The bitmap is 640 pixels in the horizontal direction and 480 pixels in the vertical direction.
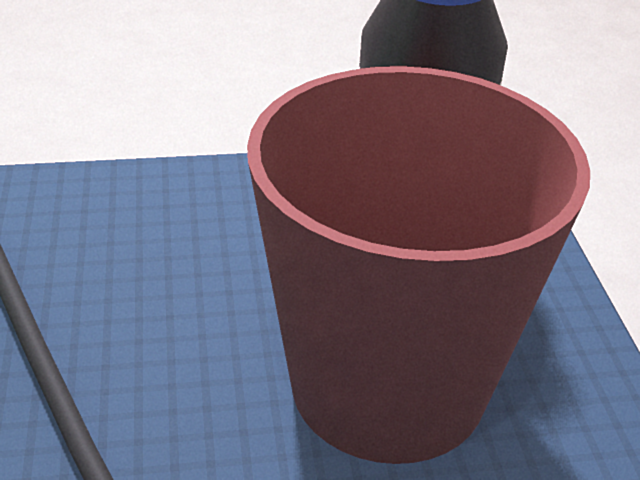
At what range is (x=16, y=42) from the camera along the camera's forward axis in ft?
7.086

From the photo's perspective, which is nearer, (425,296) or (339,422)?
(425,296)

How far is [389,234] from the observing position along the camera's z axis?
0.895 feet

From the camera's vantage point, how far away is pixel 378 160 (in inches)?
10.24

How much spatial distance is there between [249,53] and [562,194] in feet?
6.548

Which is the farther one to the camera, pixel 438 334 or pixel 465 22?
pixel 465 22

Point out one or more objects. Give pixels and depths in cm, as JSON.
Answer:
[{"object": "cup", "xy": [413, 184], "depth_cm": 26.4}]

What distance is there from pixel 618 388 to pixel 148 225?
162mm

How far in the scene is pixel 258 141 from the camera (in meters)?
0.219

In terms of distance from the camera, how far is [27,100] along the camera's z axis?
1966mm

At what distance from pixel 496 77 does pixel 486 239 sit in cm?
5.4

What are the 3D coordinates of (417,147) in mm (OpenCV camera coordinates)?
(27, -26, 258)

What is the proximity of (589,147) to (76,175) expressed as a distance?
1698mm

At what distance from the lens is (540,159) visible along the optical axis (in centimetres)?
23.6

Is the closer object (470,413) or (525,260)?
(525,260)

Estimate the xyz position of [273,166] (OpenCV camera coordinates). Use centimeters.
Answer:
(-1.2, -1.8, 23.2)

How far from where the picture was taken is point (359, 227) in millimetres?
270

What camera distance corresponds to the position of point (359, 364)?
0.719 ft
